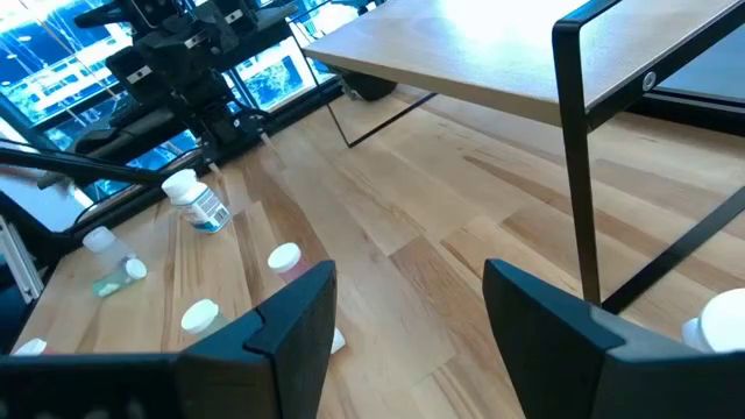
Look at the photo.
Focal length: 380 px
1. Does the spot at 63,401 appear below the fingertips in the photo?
Yep
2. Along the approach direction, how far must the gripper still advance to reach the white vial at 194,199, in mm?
349
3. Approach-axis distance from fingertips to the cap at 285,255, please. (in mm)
172
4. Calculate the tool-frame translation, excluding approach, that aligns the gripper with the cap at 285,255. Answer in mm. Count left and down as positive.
(86, 83)
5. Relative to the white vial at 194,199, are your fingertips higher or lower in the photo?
Lower
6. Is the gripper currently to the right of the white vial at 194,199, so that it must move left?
Yep
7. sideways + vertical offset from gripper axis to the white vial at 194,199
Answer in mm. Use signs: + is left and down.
(244, 97)
